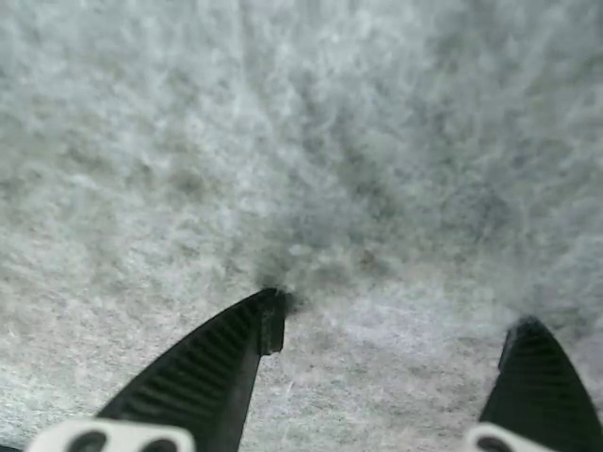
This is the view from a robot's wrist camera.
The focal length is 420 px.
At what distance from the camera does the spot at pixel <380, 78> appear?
about 2.6 inches
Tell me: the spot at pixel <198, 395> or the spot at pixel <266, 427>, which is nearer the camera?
the spot at pixel <198, 395>
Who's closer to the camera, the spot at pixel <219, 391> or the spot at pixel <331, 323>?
the spot at pixel <219, 391>
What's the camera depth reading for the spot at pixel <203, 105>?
about 2.9 inches
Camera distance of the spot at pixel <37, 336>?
about 5.6 inches
